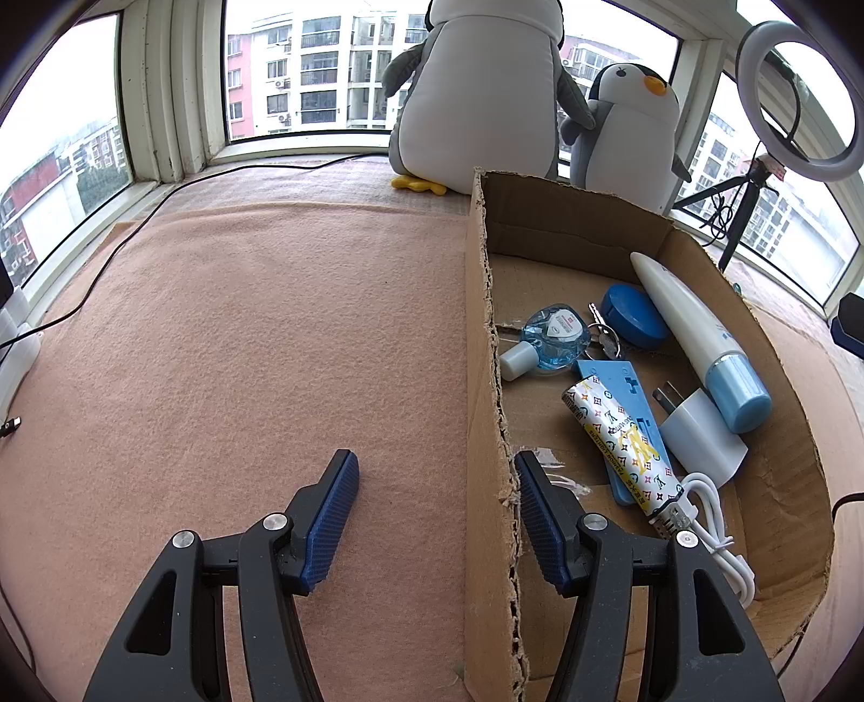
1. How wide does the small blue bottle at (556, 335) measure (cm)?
2.8
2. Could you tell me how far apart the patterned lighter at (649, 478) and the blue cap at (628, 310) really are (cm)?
10.9
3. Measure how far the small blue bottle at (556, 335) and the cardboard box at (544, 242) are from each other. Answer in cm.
9.7
